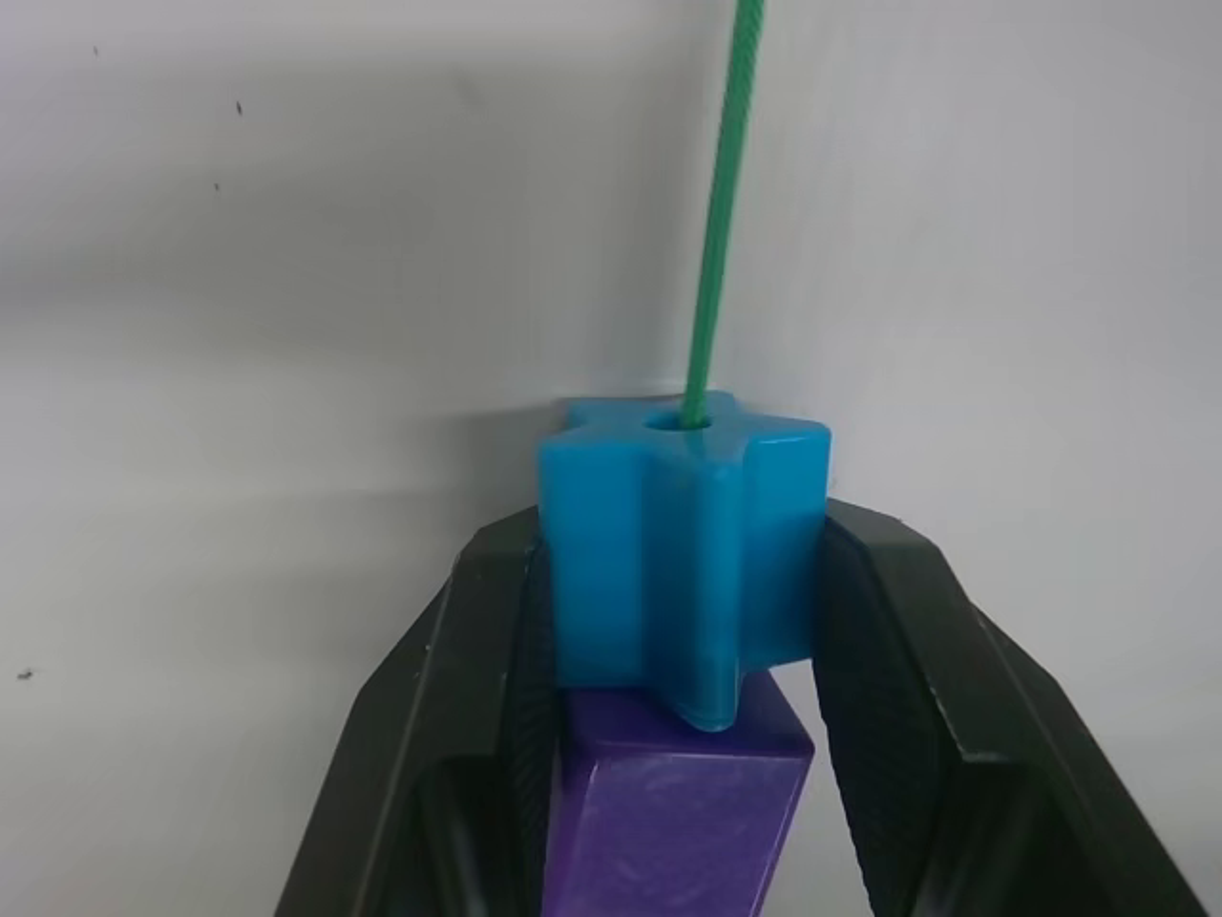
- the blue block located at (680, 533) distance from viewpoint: 7.8 centimeters.
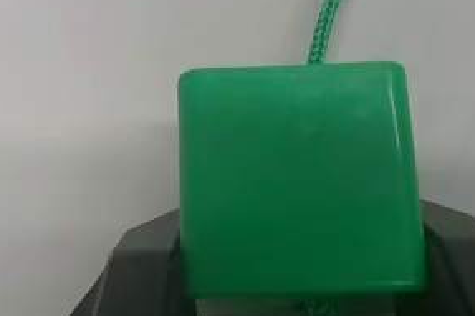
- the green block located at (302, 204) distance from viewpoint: 7.6 centimeters.
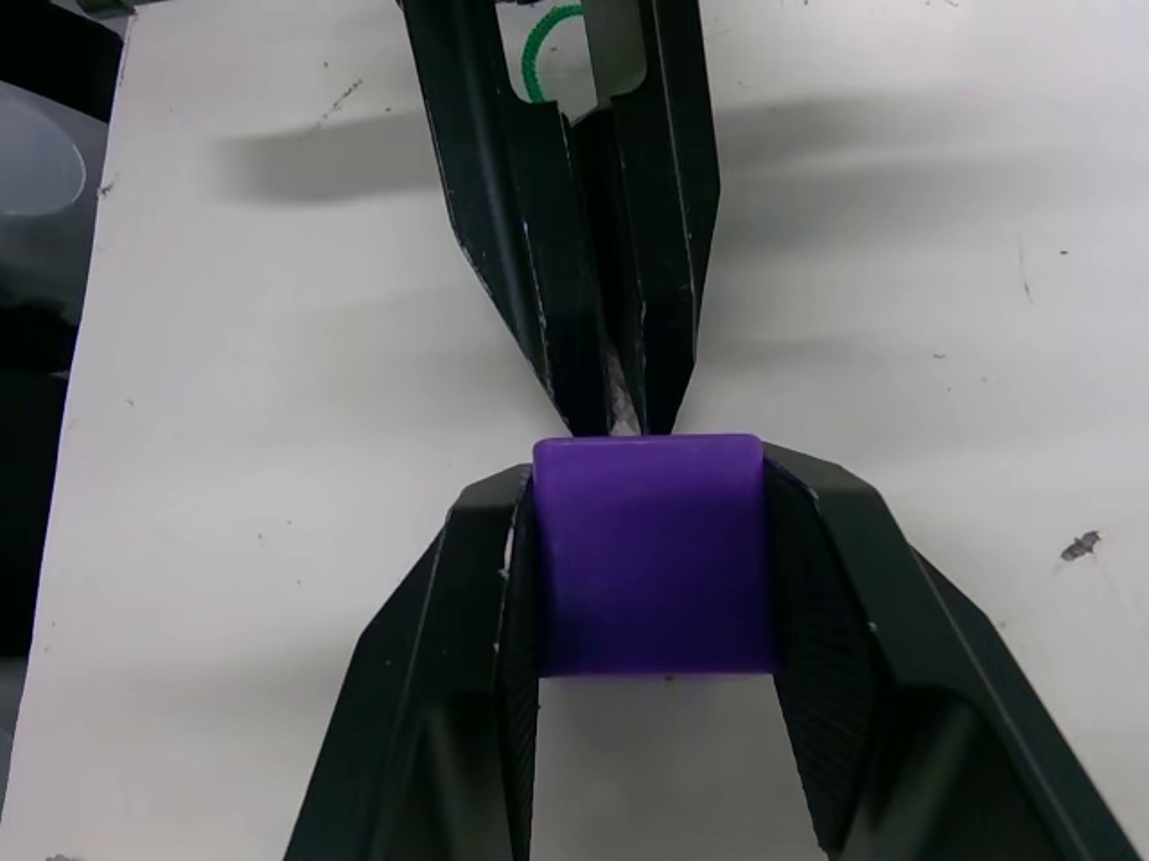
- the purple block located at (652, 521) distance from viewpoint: 8.2 centimeters.
